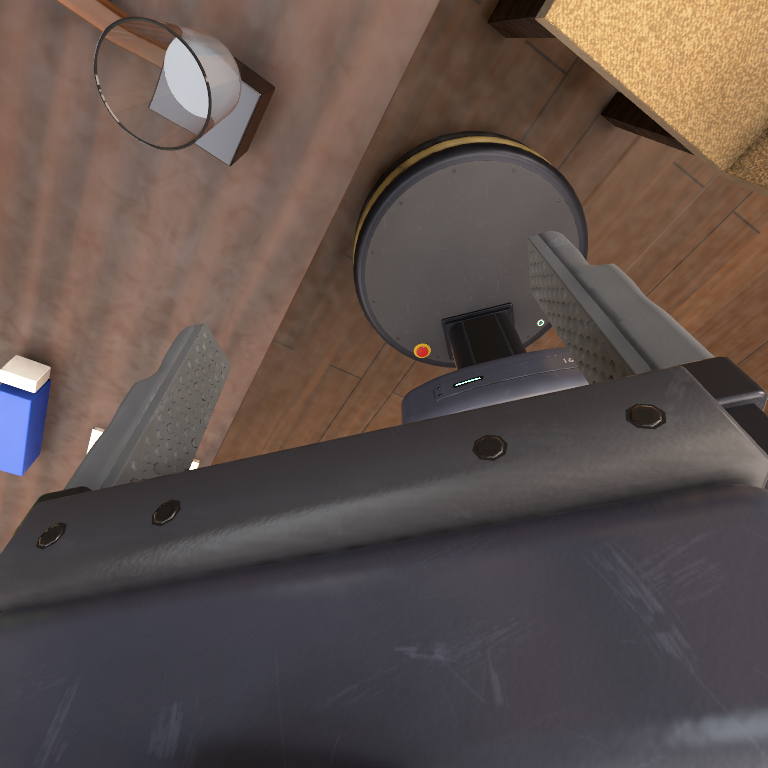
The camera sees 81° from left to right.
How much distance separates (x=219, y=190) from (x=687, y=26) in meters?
0.702

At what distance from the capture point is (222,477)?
7.2 cm

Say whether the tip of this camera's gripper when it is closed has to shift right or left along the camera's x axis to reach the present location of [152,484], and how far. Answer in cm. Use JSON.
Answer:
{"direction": "left", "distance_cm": 3.3}

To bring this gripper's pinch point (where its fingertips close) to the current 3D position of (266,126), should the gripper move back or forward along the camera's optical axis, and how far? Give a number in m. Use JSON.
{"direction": "forward", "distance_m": 0.306}

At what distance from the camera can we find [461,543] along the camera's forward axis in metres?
0.052

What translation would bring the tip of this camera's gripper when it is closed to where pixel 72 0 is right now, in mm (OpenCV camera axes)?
(-257, -297, 221)

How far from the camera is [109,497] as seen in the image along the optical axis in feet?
0.248

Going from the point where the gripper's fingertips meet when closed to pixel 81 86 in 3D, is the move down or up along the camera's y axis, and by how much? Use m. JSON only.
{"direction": "up", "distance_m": 0.265}

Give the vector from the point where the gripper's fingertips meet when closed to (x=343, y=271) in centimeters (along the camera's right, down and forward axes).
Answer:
(-11.8, -31.9, 120.9)

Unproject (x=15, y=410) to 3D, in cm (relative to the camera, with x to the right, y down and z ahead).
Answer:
(-51.6, 3.7, 62.1)

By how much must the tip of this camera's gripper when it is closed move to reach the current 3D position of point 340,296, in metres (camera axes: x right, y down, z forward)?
(-0.132, -0.252, 1.260)

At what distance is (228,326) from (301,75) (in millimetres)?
310

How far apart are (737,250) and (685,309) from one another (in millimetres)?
214

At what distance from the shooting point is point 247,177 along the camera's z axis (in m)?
0.489

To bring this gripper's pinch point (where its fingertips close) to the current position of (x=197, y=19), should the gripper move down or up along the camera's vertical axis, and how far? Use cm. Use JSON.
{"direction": "up", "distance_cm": 30.7}

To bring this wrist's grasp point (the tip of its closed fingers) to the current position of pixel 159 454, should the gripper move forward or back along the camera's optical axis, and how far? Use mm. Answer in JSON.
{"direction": "back", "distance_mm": 38}

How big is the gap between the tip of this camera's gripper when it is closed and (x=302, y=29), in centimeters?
40.4

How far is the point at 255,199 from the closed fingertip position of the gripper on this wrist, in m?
0.419

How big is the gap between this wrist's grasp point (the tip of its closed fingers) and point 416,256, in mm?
965

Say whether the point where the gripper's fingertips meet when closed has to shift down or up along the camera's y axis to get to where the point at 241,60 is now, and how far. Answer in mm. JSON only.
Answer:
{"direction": "up", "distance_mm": 283}
